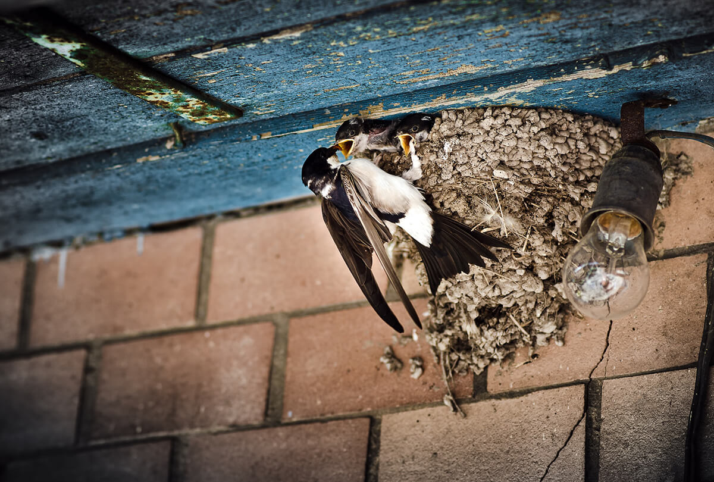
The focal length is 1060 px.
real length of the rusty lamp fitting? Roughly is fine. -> ~149 mm.
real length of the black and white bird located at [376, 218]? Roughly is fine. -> ~156 mm.
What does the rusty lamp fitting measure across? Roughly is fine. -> ~49 mm.
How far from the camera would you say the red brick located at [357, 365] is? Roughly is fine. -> ~910 mm.
